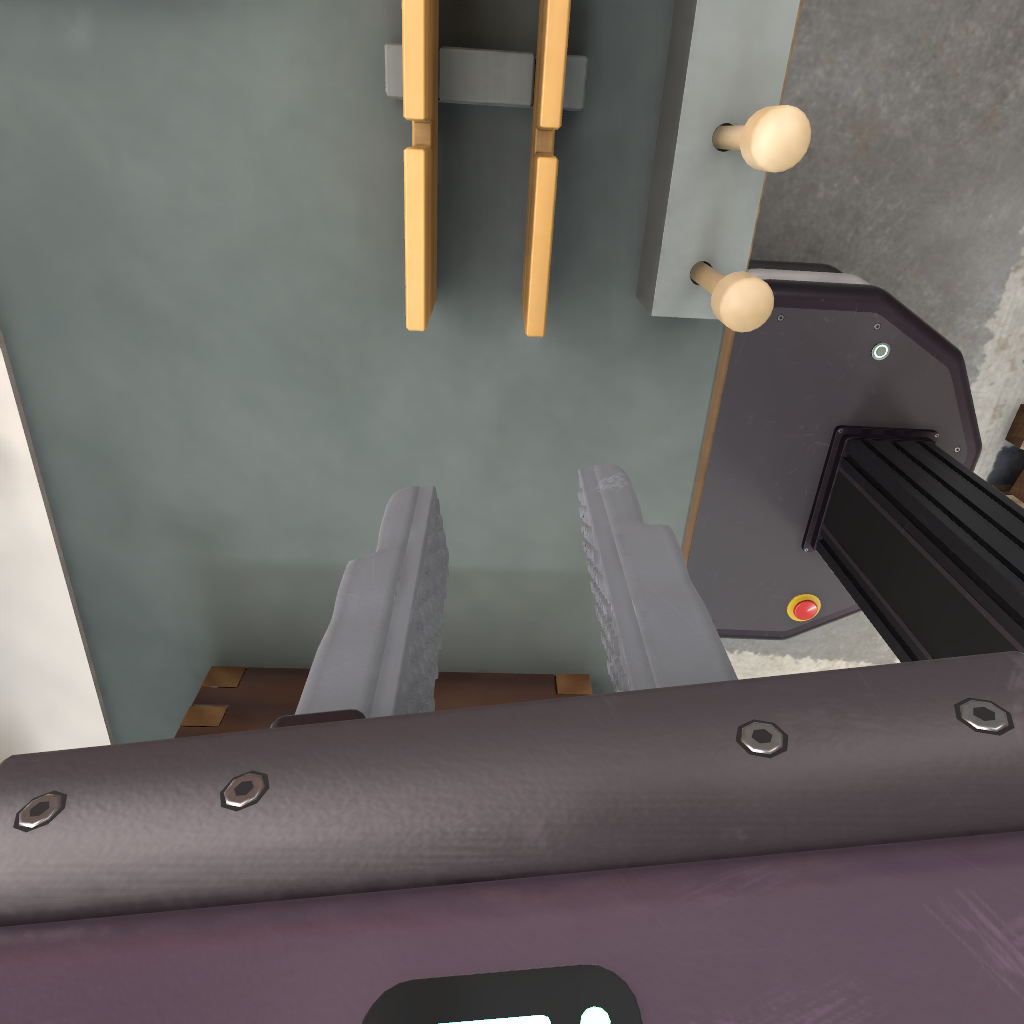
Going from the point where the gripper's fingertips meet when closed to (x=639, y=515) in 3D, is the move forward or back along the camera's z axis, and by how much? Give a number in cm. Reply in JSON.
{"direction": "back", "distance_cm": 2.6}

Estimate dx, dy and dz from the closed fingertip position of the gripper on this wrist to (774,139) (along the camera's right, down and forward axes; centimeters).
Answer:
(6.0, -8.6, 0.1)

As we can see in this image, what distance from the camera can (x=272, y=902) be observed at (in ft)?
0.20

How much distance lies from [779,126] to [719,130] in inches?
1.86

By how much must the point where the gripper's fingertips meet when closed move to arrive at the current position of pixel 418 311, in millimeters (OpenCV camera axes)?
(-28, -60, 50)

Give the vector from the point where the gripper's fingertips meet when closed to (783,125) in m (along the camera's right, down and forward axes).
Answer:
(0.062, -0.089, 0.000)

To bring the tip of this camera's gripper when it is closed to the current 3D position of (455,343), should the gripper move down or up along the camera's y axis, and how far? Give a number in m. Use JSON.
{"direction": "up", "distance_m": 0.063}

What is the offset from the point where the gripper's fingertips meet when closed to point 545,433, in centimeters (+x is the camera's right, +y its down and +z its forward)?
(1.3, -3.1, 11.9)

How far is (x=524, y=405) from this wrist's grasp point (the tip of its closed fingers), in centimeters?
12.1

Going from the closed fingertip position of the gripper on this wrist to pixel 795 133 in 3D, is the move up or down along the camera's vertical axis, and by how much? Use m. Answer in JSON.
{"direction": "up", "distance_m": 0.087}

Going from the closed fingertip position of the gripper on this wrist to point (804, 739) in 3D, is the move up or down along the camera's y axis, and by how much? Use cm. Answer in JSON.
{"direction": "down", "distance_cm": 2.1}

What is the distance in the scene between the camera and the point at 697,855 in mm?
60

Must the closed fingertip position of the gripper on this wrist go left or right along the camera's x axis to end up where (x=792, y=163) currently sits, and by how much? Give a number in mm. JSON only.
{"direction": "right", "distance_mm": 66}

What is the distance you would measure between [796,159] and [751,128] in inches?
0.50

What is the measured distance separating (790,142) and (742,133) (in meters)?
0.01

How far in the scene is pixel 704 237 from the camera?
0.726ft

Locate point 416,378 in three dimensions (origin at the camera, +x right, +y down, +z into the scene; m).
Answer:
(-0.036, -0.050, 0.271)

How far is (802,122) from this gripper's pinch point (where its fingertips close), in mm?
112

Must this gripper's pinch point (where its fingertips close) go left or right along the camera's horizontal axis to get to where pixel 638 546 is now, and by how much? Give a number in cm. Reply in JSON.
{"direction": "right", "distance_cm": 2.2}

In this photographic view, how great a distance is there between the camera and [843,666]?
1.42 metres
